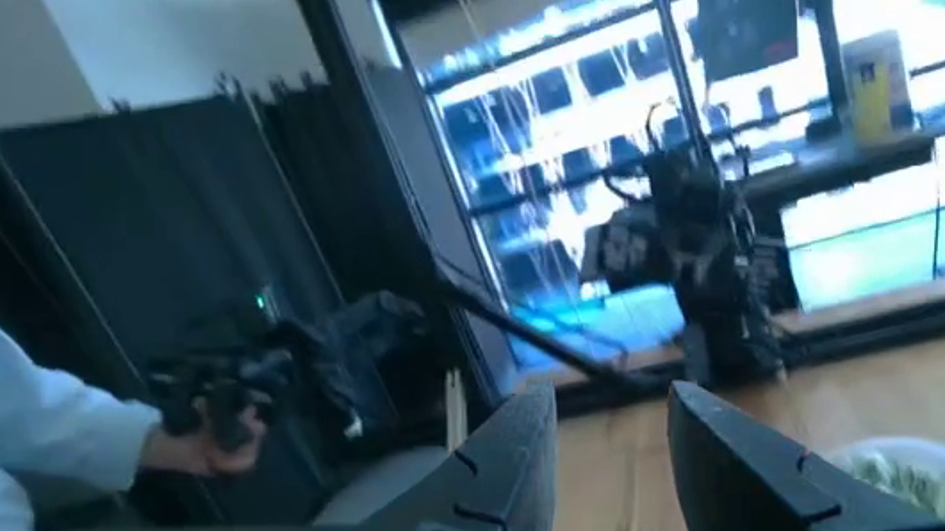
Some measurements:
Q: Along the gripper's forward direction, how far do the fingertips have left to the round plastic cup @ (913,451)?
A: 10.0 inches
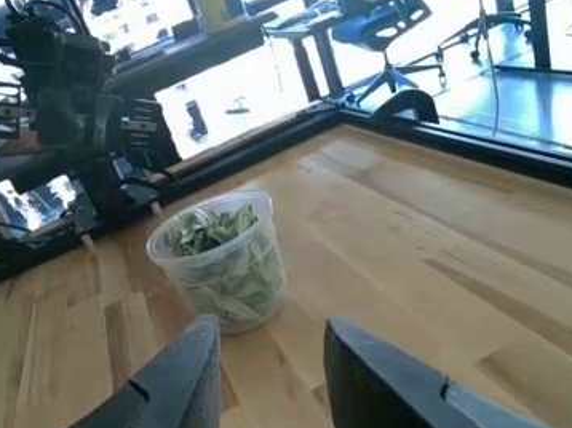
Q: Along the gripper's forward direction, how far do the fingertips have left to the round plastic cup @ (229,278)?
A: 10.1 inches
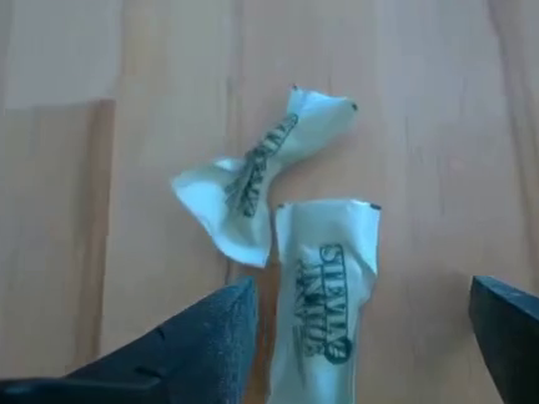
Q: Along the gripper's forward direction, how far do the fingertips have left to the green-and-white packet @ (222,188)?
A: 0.5 inches
